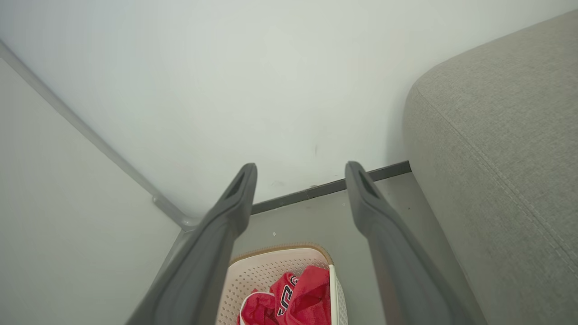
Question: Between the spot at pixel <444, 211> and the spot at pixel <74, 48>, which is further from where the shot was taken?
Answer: spot at pixel <74, 48>

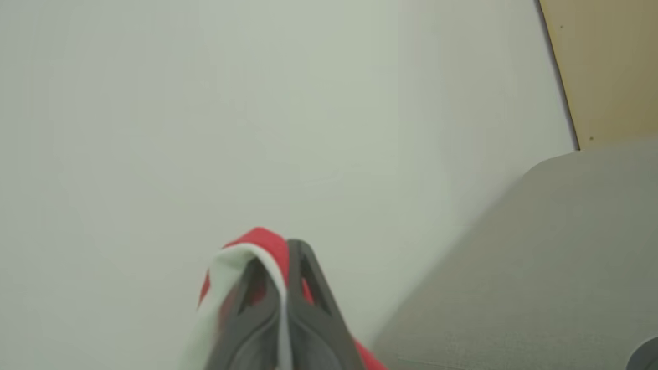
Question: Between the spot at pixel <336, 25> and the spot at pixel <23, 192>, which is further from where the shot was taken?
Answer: spot at pixel <336, 25>

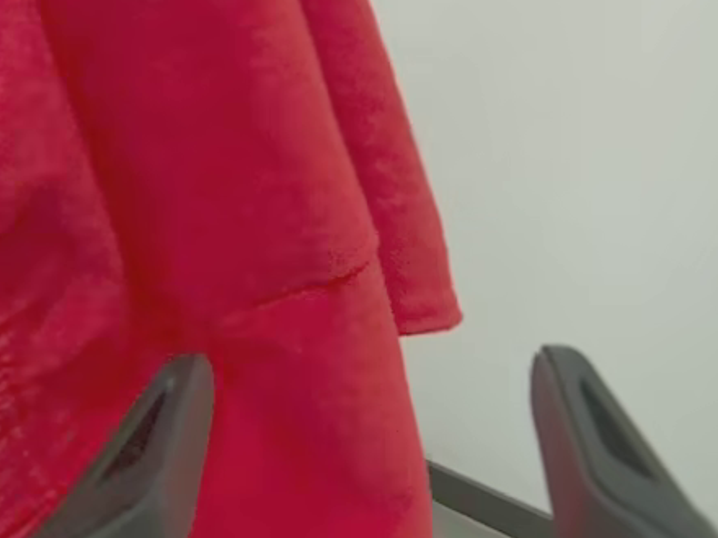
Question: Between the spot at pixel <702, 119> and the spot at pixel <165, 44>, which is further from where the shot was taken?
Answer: spot at pixel <702, 119>

